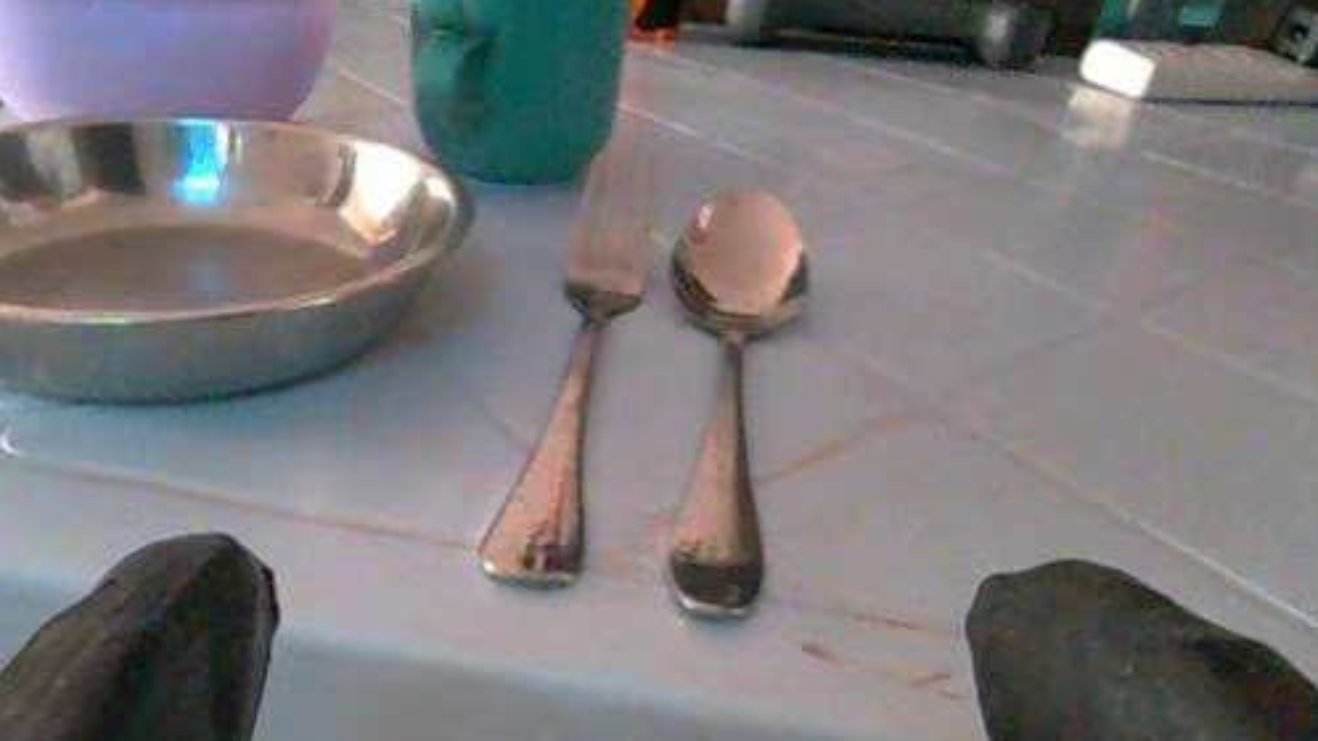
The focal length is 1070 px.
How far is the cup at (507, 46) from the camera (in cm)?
36.9
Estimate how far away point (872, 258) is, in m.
0.35
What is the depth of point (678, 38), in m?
0.71
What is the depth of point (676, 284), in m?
0.30
